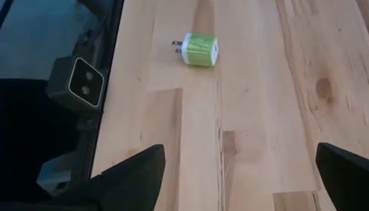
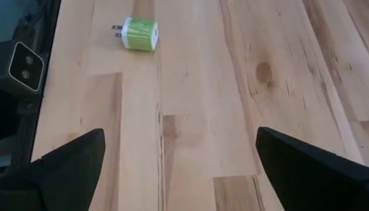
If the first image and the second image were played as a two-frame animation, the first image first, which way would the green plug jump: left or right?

Left.

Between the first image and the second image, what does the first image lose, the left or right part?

Right.

